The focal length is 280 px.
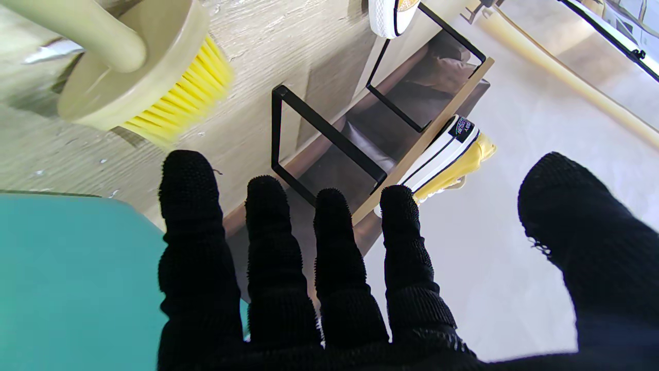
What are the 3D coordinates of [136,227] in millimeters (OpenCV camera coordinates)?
(-143, 32, 200)

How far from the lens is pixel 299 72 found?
0.323m

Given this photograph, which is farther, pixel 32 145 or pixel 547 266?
pixel 547 266

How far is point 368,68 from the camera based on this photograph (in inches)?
20.25

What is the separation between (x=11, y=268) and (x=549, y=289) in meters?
0.669

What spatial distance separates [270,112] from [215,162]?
84 millimetres

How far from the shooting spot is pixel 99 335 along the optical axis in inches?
4.64

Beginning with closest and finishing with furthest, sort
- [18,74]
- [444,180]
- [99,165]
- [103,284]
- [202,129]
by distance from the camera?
[18,74], [103,284], [99,165], [202,129], [444,180]

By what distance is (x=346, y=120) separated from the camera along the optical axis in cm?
60.4

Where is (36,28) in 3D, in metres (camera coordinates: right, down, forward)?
(-0.122, -0.062, 0.111)

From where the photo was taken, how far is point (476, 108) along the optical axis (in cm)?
69.7

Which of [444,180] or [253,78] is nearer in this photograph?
[253,78]

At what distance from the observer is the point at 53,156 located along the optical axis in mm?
155

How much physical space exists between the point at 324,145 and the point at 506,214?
0.392m

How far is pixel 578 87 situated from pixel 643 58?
26.4cm

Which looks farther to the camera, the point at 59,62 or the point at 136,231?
the point at 136,231

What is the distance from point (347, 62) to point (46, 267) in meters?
0.392

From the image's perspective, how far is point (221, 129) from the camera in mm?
276

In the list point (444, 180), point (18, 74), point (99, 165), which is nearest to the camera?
point (18, 74)

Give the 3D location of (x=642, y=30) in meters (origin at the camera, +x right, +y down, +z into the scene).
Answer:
(1.400, -0.699, 1.242)

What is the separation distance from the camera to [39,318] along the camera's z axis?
4.20 inches

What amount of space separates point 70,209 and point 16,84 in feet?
0.266

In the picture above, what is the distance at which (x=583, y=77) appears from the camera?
34.36 inches
